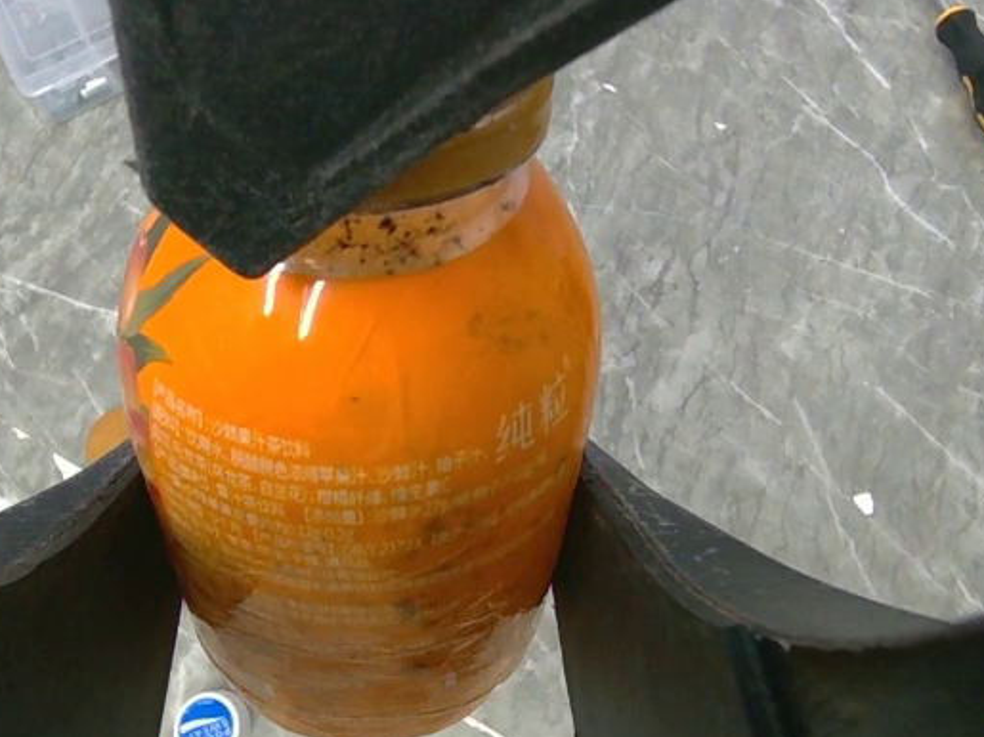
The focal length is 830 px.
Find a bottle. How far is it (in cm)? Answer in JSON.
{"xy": [362, 388], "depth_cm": 8.6}
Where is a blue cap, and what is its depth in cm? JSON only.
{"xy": [209, 716], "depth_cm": 35.6}
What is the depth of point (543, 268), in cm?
9.2
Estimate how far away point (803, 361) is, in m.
0.407
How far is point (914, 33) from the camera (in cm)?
48.0
